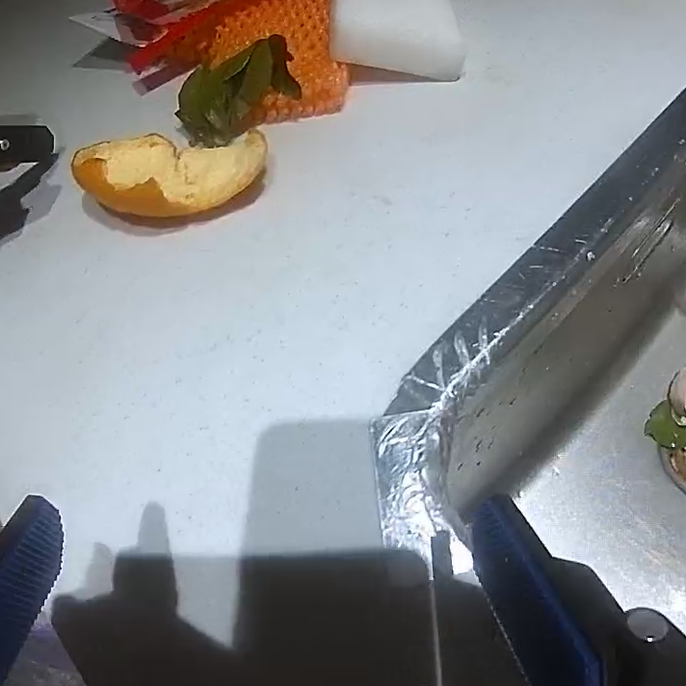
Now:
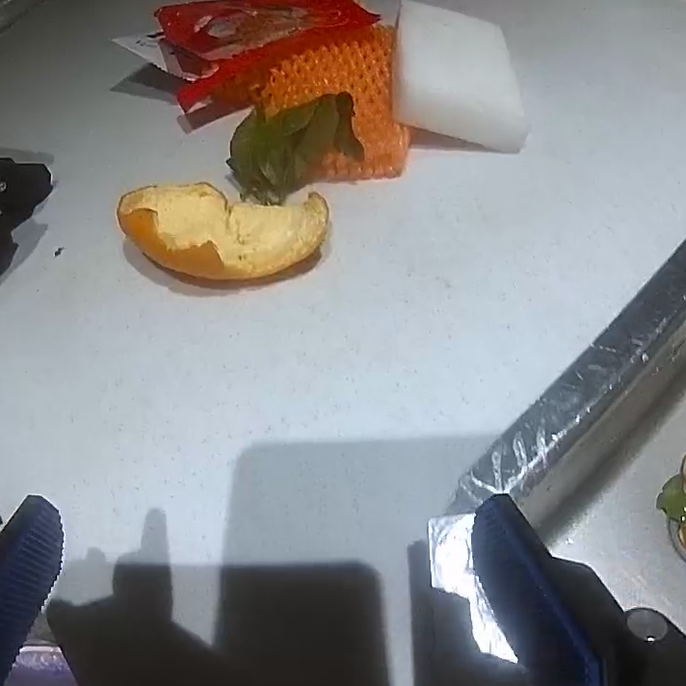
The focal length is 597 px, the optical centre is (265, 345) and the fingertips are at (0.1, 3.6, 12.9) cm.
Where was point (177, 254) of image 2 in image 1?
[124, 195]
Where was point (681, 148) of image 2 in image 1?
[627, 65]
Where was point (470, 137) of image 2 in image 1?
[408, 68]
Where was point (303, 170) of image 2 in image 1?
[245, 111]
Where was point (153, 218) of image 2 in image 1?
[103, 166]
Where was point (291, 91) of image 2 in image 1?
[234, 44]
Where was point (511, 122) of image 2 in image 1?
[447, 50]
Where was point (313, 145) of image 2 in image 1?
[252, 87]
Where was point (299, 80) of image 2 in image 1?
[241, 33]
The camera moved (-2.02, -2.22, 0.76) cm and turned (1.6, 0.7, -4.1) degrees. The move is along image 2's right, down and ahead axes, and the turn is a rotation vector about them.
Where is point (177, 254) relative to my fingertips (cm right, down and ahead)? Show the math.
Match in image 1: (124, 195)
Lens distortion: too large to triangulate
Depth: about 21.7 cm
Right of the camera = (x - centre x) * depth / focal length = (177 - 265) * 21.7 / 597 = -3.2 cm
Down from the camera = (y - centre y) * depth / focal length = (254 - 345) * 21.7 / 597 = -3.3 cm
Offset = (right, down, depth) - fingertips = (-3.2, -3.3, 21.7) - (0.1, 3.6, 12.9) = (-3.3, -6.9, 8.8) cm
Would closing now pinch that exact spot? no
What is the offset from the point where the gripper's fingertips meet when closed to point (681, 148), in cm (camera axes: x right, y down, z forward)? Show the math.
Match in image 1: (627, 65)
Lens distortion: too large to triangulate
Depth: about 23.3 cm
Right of the camera: about 20.9 cm
Down from the camera: about -9.9 cm
Offset = (right, down, depth) - fingertips = (20.9, -9.9, 23.3) - (0.1, 3.6, 12.9) = (20.8, -13.5, 10.4) cm
Would closing now pinch that exact spot? no
